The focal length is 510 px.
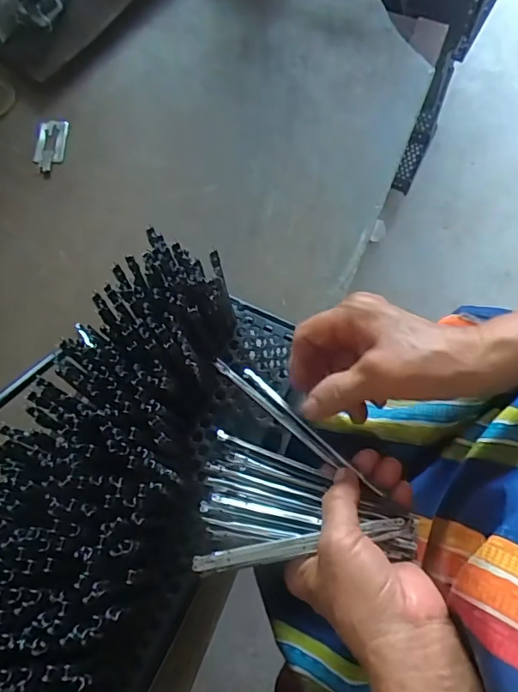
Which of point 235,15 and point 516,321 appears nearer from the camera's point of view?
point 516,321

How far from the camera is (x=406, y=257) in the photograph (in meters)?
1.107

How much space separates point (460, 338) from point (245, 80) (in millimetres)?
424

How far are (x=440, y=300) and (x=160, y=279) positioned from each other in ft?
2.855

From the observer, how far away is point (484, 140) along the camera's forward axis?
3.926 ft

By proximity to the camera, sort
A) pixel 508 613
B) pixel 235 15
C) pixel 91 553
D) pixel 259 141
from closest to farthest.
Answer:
pixel 508 613, pixel 91 553, pixel 259 141, pixel 235 15

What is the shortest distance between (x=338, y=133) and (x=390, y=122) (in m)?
0.059

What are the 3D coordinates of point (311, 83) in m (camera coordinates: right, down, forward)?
(0.060, -0.298, 0.575)

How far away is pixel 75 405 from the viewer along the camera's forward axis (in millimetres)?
298

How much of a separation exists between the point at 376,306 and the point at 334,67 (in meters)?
0.397

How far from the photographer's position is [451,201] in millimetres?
1147

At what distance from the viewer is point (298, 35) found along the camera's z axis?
1.953ft

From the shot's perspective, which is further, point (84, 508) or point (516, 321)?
point (516, 321)

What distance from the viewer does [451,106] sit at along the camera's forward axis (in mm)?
1212

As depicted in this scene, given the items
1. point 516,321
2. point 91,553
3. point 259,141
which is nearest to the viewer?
point 91,553

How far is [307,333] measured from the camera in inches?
13.43

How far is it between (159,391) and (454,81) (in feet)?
4.164

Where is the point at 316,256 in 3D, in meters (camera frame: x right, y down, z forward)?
(0.057, -0.088, 0.495)

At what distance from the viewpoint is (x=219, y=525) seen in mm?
325

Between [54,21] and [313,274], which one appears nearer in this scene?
[313,274]

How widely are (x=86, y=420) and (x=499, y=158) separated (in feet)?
3.986

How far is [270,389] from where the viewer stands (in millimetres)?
378

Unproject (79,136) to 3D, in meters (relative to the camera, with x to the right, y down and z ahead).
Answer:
(-0.196, -0.228, 0.551)
